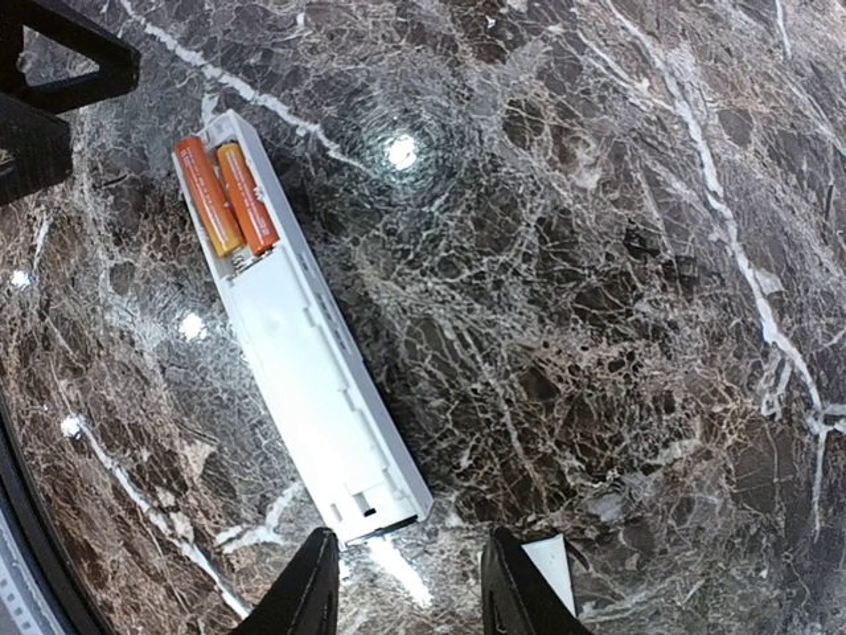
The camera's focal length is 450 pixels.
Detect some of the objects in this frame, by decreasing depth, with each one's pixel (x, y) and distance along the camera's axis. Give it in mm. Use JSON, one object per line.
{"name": "orange battery", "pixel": [253, 216], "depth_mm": 134}
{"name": "orange battery", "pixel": [208, 195], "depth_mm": 134}

